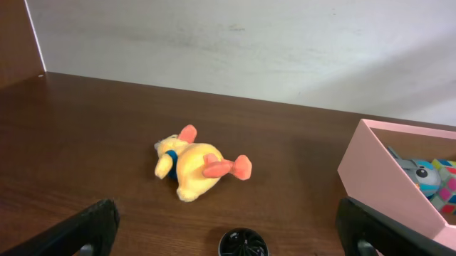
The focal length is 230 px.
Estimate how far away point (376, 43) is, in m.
0.53
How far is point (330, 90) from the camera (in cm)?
60.0
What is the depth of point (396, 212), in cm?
24.5
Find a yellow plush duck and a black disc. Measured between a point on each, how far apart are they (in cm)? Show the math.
Yellow plush duck: at (192, 162), depth ≈ 29.9 cm
Black disc: at (243, 242), depth ≈ 24.2 cm
Gap across the image ≈ 9.8 cm
Depth gap = 29.9 - 24.2 = 5.7 cm
Total distance = √(gap across the image² + depth gap²) = √(9.8² + 5.7²) = 11.3 cm
